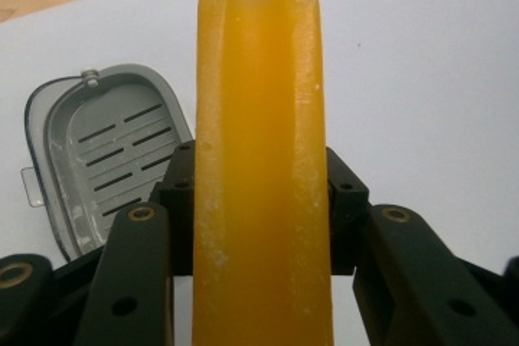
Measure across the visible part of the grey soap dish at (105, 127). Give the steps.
Actual size ≈ 8.4 cm
Edges: (28, 187), (180, 111)
Apparent size = sqrt((180 - 28)^2 + (187 - 111)^2) = 170 px
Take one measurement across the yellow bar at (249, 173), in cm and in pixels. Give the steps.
Actual size ≈ 3.1 cm
Edges: (196, 173), (325, 173)
Apparent size = 325 - 196 = 129 px
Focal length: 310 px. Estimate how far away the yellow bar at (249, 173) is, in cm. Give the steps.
Depth = focal length * actual size / apparent size = 310 * 3.1 / 129 = 7.4 cm
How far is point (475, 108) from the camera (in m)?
0.277
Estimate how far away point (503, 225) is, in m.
0.256
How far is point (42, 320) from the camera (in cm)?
5.7
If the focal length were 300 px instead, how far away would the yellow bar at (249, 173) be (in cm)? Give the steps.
Depth = focal length * actual size / apparent size = 300 * 3.1 / 129 = 7.2 cm
